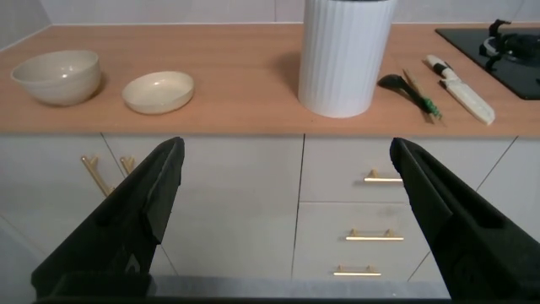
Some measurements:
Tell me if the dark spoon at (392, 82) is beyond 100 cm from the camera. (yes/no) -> No.
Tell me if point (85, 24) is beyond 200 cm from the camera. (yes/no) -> No.
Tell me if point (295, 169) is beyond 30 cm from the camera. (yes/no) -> Yes.
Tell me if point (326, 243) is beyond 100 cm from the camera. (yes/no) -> No.
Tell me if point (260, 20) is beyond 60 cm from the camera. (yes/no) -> Yes.
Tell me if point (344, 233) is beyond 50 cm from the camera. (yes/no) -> Yes.
